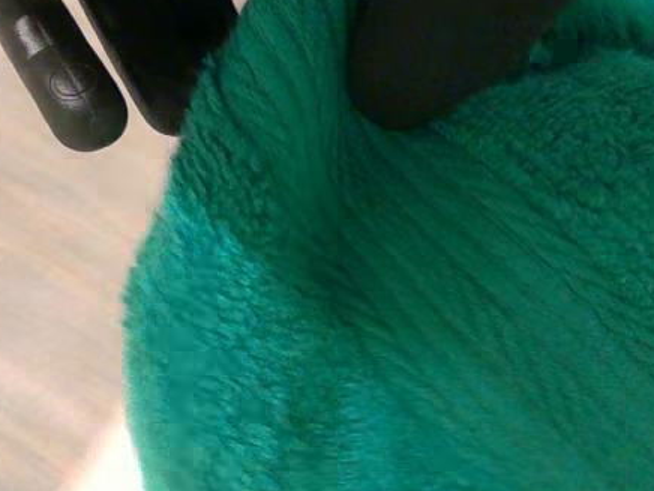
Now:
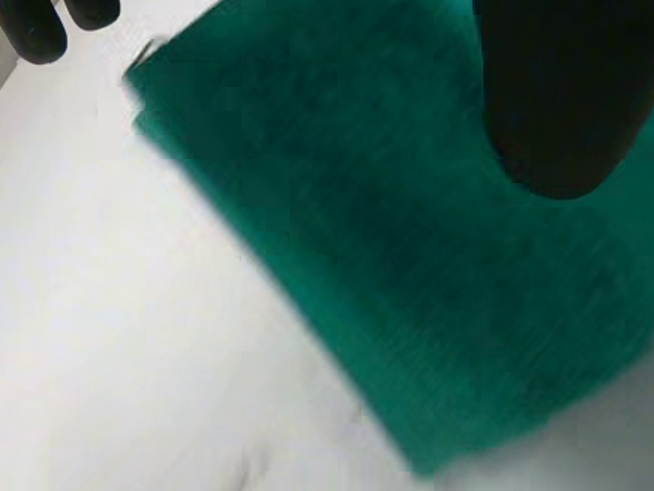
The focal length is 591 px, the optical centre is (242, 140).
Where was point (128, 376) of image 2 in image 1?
out of view
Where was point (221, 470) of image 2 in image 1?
out of view
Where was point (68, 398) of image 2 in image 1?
out of view
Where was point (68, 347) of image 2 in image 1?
out of view
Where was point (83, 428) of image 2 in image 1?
out of view
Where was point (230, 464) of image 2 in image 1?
out of view
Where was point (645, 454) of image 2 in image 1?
out of view
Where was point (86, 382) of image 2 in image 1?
out of view
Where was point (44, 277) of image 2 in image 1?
out of view
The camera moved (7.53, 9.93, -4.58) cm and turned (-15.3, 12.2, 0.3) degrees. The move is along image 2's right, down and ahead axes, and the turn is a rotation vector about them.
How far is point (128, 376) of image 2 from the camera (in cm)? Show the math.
Match in image 1: out of view, so can't triangulate
Depth by eye: about 28.3 cm
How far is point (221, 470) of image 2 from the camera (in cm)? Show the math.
Match in image 1: out of view, so can't triangulate
Depth by eye: about 22.0 cm
